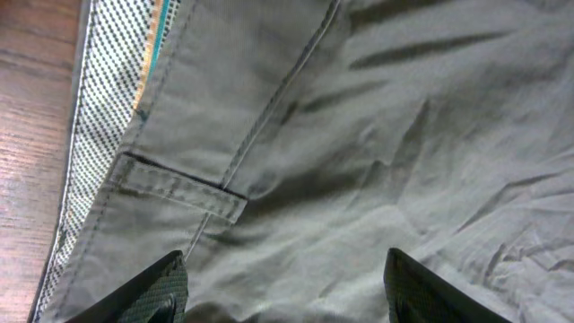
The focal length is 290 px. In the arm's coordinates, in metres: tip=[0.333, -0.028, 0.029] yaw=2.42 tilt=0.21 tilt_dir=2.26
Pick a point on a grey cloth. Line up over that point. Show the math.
Grey cloth: at (352, 129)
Going straight down, the gripper lands at: (267, 192)
Error right in the picture ~ 0.037 m
Error up in the picture ~ 0.027 m
Picture right, in the arm's axes = (cos(yaw), sin(yaw)) = (cos(2.42), sin(2.42)) = (-0.751, 0.661)
Picture up, in the arm's axes = (-sin(yaw), cos(yaw)) = (-0.661, -0.751)
Move = error right * picture right + error up * picture up = 0.037 * (-0.751, 0.661) + 0.027 * (-0.661, -0.751) = (-0.046, 0.004) m
New position = tip + move = (0.333, -0.028) + (-0.046, 0.004) = (0.287, -0.024) m
Distance to move = sqrt((-0.046)**2 + 0.004**2) = 0.046 m
Already lined up (within 0.02 m)? 0.046 >= 0.02, so no
